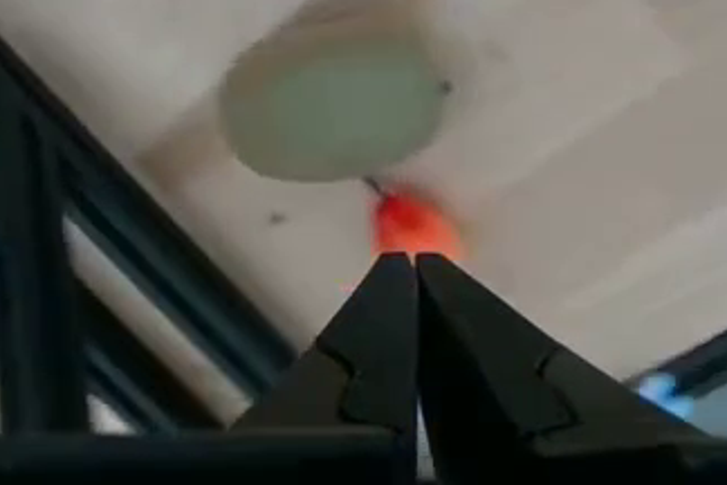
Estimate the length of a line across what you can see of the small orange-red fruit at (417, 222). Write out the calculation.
Real span ≈ 3.1 cm
Endpoints: (371, 221), (454, 224)
Span in pixels = √((454 - 371)² + (224 - 221)²) = 83 px
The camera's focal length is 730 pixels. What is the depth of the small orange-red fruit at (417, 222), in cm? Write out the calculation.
Distance from the camera = focal length · real span / span in pixels = 730 · 3.1 / 83 = 27.3 cm
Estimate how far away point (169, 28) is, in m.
0.267
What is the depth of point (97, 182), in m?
0.273
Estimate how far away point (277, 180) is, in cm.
28.1
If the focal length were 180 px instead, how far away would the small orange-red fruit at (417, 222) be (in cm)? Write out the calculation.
Distance from the camera = focal length · real span / span in pixels = 180 · 3.1 / 83 = 6.7 cm
